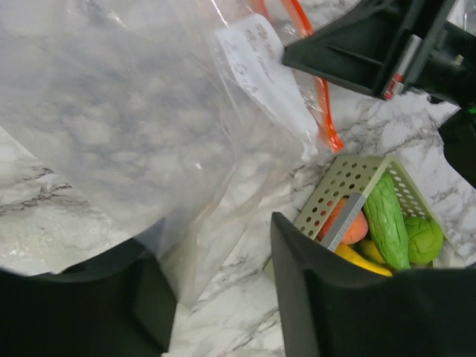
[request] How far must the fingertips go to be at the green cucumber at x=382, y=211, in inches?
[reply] Roughly 10.4 inches.
